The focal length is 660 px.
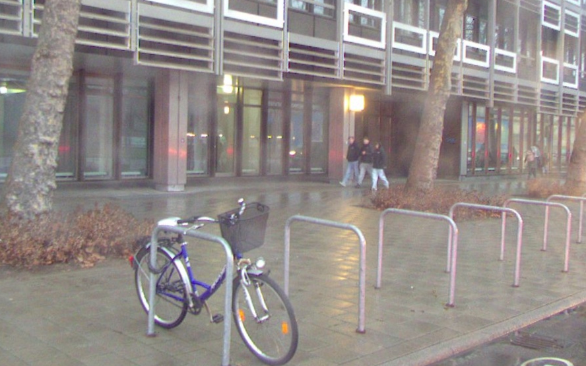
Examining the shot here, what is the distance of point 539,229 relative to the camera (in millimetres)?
12789

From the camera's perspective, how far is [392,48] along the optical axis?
21.3 m

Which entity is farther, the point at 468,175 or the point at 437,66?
the point at 468,175

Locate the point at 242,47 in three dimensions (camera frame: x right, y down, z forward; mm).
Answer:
(-1307, -3351, 16610)

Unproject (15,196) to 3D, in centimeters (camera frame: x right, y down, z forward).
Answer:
(-353, 17, 804)

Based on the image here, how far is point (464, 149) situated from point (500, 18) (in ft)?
22.7

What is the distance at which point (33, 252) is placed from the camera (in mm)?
6767

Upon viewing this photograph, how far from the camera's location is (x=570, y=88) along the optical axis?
109ft

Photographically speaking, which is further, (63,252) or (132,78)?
(132,78)

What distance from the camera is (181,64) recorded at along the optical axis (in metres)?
14.9

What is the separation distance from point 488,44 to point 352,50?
900 centimetres

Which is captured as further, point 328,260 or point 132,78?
point 132,78

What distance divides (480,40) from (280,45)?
14206 mm

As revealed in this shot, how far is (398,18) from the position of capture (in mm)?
23886

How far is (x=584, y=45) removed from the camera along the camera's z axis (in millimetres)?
38015

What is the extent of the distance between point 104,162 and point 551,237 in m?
12.3

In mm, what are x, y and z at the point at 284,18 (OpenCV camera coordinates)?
(-249, -4264, 17464)

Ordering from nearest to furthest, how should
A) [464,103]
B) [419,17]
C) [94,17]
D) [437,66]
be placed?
[94,17] < [437,66] < [419,17] < [464,103]

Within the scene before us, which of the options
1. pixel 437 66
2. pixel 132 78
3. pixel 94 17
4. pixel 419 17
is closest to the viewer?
pixel 94 17

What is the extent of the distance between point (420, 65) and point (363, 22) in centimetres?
282

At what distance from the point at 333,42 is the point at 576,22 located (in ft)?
63.3

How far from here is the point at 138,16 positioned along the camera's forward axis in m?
15.0

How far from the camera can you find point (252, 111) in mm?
23611
